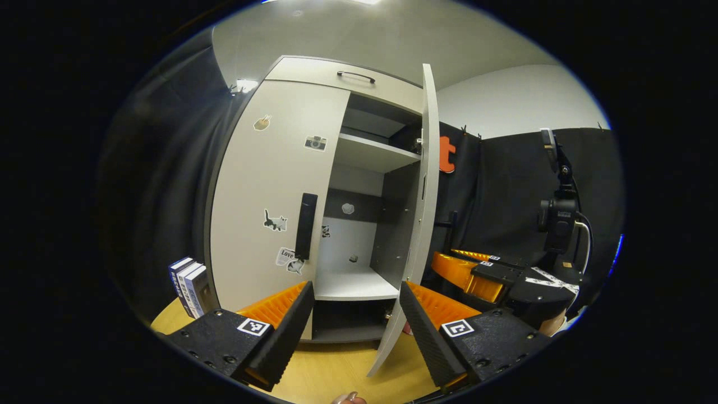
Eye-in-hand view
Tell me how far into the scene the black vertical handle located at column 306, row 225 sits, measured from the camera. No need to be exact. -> The camera depth at the black vertical handle located at column 306, row 225 is 33 centimetres.
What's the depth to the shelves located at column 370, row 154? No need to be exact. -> From where the picture was taken, the shelves located at column 370, row 154 are about 51 centimetres away.
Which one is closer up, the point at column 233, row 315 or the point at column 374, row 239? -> Looking at the point at column 233, row 315 and the point at column 374, row 239, what sits nearer the lens is the point at column 233, row 315.
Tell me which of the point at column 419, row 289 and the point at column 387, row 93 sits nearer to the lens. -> Between the point at column 387, row 93 and the point at column 419, row 289, the nearer to the camera turns out to be the point at column 419, row 289.
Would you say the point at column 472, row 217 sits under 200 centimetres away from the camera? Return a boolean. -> true
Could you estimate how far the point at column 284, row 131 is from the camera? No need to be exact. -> The point at column 284, row 131 is at a depth of 34 centimetres.
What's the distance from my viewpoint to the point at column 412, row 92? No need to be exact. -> The camera depth at the point at column 412, row 92 is 45 centimetres.
